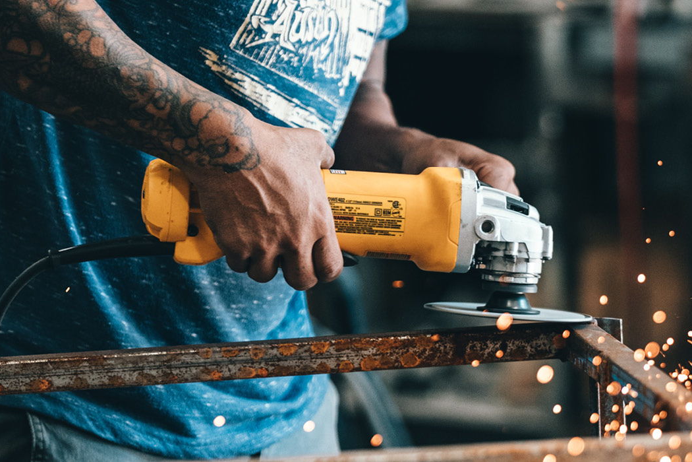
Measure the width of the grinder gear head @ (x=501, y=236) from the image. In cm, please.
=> around 6.4 cm
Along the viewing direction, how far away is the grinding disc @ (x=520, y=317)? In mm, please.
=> around 687 mm
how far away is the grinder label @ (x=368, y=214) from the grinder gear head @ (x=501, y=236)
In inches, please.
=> around 3.6 in
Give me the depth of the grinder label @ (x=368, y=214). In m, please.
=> around 0.686 m
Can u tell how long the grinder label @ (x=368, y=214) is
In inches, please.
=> around 1.9 in
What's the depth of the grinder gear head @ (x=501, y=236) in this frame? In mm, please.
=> around 703 mm
